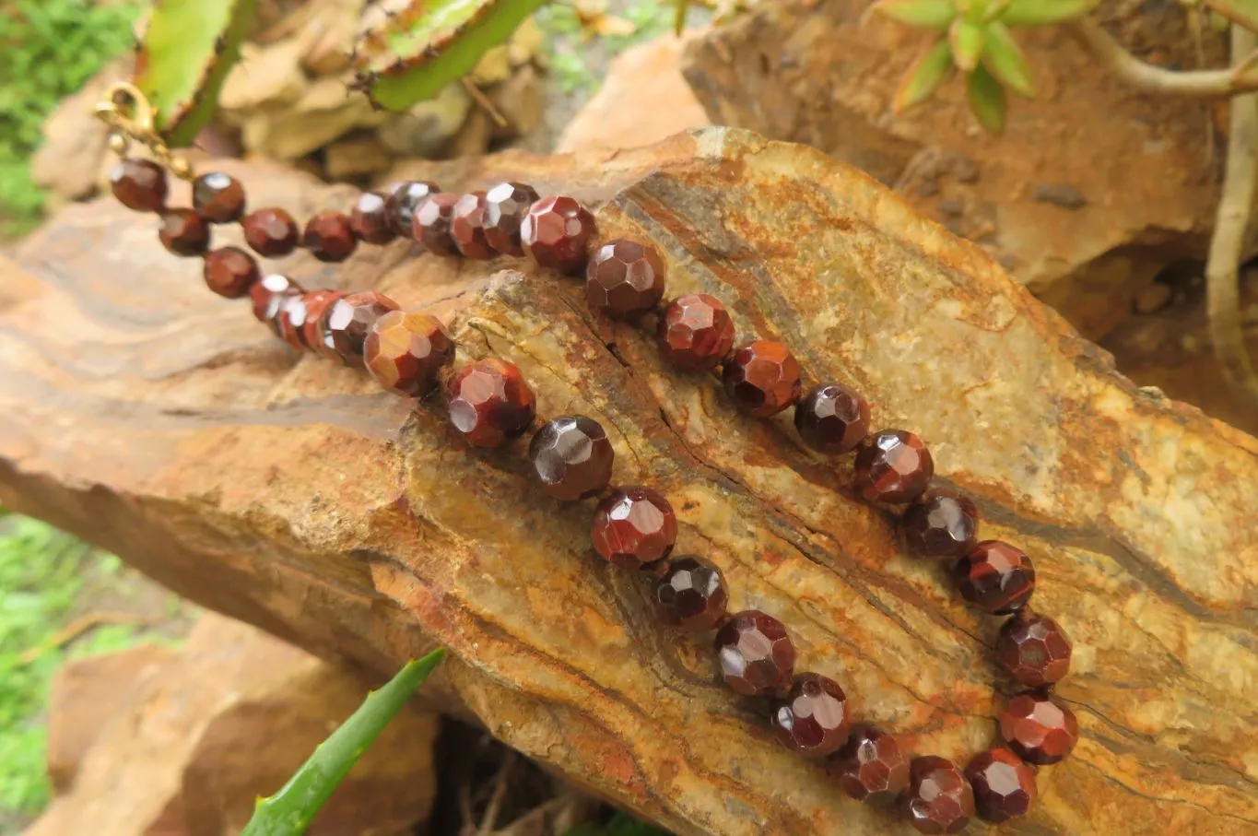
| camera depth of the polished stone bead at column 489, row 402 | 162 mm |
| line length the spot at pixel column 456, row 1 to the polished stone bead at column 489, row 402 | 85 mm |
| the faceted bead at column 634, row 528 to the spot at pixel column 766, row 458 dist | 31 mm |
